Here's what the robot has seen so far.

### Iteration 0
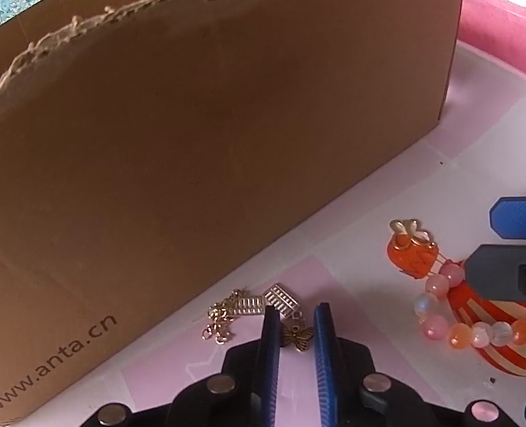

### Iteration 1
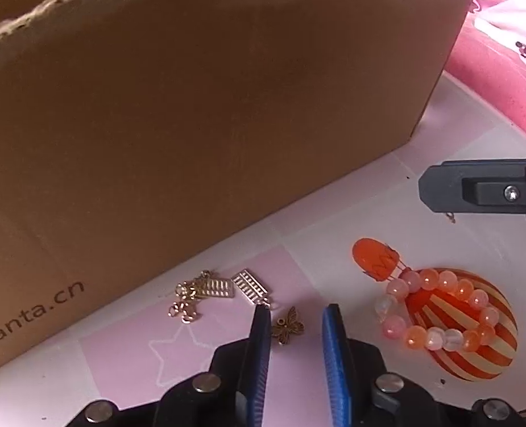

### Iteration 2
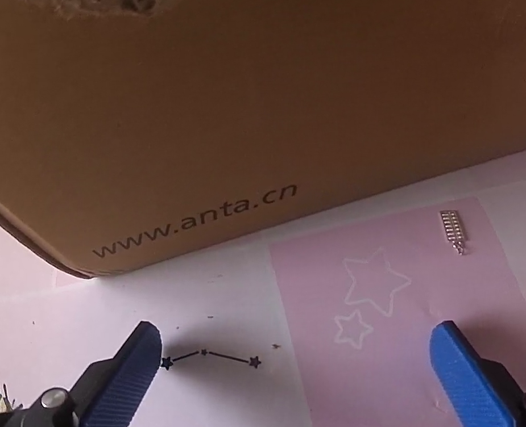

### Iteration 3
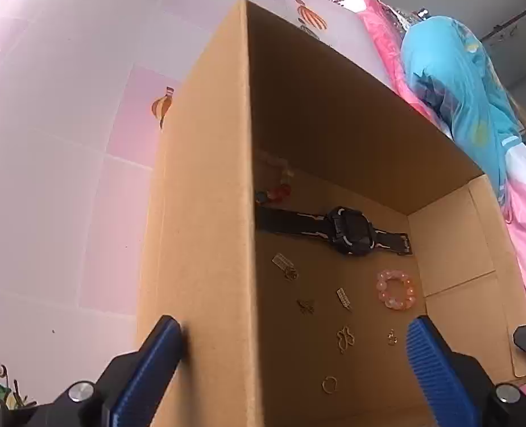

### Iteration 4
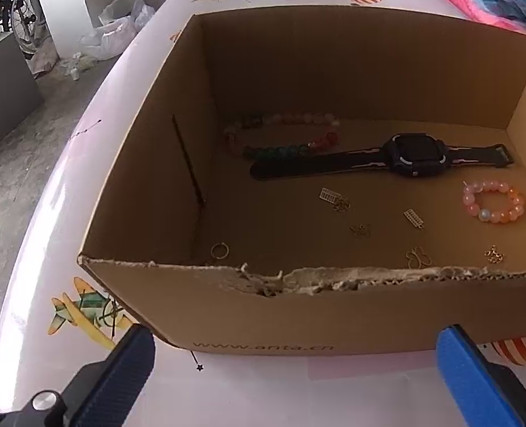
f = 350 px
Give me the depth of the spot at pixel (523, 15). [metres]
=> 0.407 meters.
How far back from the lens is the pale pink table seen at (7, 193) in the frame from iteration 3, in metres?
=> About 0.151 meters.
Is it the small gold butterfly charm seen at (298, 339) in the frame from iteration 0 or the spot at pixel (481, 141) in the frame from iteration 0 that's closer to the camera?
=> Closer: the small gold butterfly charm seen at (298, 339) in the frame from iteration 0
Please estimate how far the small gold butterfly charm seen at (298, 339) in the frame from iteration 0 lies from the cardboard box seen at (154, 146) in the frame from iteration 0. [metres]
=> The distance is about 0.083 meters.
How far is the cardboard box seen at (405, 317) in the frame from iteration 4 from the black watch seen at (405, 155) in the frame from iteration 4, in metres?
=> Approximately 0.163 meters.
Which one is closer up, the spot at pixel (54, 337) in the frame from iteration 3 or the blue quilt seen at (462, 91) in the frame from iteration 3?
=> The spot at pixel (54, 337) in the frame from iteration 3, by the look of it.
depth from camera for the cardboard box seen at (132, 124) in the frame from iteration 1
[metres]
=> 0.079 meters.
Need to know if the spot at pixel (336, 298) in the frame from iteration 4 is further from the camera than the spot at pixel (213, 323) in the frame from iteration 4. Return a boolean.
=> False
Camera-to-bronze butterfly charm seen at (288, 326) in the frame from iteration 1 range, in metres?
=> It's 0.127 meters away.
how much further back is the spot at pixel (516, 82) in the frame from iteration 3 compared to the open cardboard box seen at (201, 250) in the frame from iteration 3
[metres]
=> By about 2.195 meters.
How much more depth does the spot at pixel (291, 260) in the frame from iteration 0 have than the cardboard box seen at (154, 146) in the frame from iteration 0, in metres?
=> It's 0.058 meters farther away.
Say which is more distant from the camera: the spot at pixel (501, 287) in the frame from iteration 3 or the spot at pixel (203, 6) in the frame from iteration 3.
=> The spot at pixel (203, 6) in the frame from iteration 3 sits farther back.
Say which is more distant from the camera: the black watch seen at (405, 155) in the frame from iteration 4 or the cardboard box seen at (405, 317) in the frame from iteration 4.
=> The black watch is more distant.
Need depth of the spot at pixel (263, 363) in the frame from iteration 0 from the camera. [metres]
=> It's about 0.084 meters away.
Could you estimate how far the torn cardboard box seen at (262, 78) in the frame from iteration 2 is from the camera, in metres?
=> The camera is 0.076 meters from the torn cardboard box seen at (262, 78) in the frame from iteration 2.
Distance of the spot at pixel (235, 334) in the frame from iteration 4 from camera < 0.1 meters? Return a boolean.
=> False
